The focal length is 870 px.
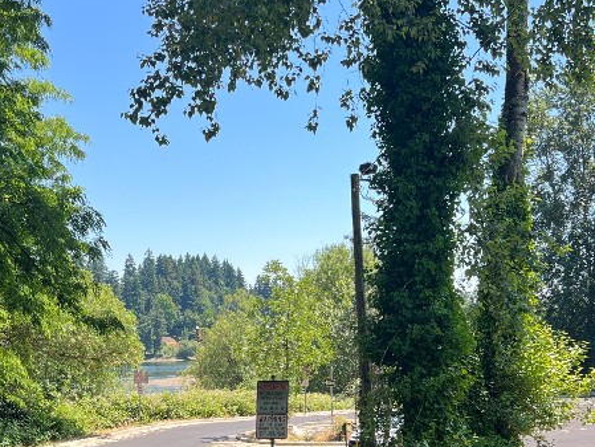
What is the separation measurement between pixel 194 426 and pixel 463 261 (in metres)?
21.7

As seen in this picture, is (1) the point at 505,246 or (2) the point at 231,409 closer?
(1) the point at 505,246

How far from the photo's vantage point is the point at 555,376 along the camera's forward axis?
15758 mm

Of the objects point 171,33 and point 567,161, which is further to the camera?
point 567,161

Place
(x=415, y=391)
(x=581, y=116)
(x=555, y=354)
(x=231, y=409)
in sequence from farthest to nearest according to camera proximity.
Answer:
(x=581, y=116), (x=231, y=409), (x=555, y=354), (x=415, y=391)

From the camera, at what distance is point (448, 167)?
45.8 ft

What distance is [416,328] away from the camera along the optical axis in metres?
13.5

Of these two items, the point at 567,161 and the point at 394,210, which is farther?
the point at 567,161

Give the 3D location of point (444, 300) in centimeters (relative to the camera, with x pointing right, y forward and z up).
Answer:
(225, 1371, -120)

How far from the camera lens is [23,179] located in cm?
1423

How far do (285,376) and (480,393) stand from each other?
16847 mm

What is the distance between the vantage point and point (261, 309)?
32.2 metres

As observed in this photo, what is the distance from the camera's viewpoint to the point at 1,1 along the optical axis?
13.8 metres

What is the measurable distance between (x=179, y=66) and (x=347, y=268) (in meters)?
38.5

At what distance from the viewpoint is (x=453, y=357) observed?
541 inches

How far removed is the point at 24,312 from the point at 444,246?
7.62m

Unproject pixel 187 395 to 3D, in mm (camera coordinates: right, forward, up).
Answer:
(-5091, 39585, -7973)

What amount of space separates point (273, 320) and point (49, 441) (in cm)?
914

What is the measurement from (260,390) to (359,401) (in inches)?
68.5

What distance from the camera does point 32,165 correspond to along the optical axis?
15.0 meters

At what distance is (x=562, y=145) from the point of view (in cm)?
5353

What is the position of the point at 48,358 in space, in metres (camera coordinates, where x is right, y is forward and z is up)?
(-8.28, 28.05, -4.50)

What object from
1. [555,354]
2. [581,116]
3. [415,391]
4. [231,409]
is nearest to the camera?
[415,391]
